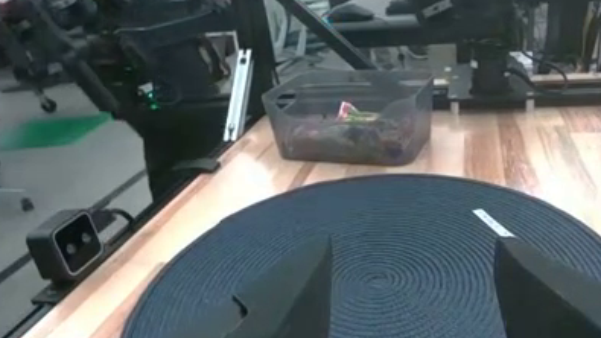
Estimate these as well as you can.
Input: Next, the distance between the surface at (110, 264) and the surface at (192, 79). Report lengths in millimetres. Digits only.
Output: 490
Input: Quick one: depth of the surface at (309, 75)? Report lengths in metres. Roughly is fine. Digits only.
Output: 0.70
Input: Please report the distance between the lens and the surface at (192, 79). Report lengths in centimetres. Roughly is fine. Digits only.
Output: 90
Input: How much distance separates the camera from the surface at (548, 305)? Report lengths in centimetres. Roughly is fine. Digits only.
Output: 7
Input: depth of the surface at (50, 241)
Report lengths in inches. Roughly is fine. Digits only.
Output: 17
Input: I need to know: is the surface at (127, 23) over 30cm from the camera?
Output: Yes
